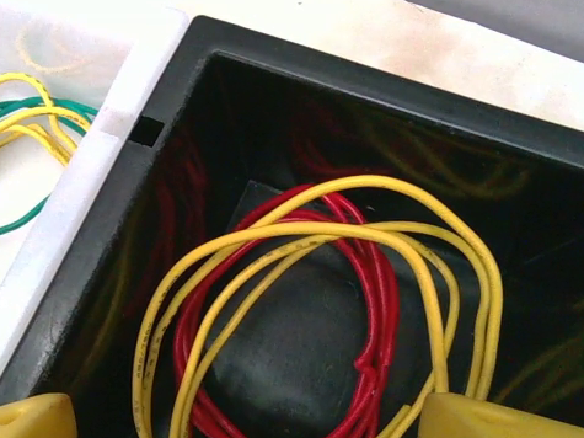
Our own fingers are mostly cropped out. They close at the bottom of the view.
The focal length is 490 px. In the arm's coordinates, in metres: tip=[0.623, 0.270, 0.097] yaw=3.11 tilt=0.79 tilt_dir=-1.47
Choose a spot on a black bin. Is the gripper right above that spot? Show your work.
Black bin: pixel (251, 116)
Where the gripper would land: (276, 410)
Gap right in the picture ≈ -0.002 m
Gap up in the picture ≈ 0.080 m
Picture right, in the arm's axes = (cos(yaw), sin(yaw)) = (cos(3.11), sin(3.11)) = (-1.000, 0.032)
Picture up, in the arm's axes = (-sin(yaw), cos(yaw)) = (-0.032, -1.000)
Move = gap right × picture right + gap up × picture up = -0.002 × (-1.000, 0.032) + 0.080 × (-0.032, -1.000) = (-0.001, -0.080) m
Target = tip + move = (0.623, 0.270) + (-0.001, -0.080) = (0.622, 0.190) m
Length of the move = √((-0.001)² + (-0.080)²) = 0.080 m
Lined up (within 0.02 m)? 0.080 ≥ 0.02, so no
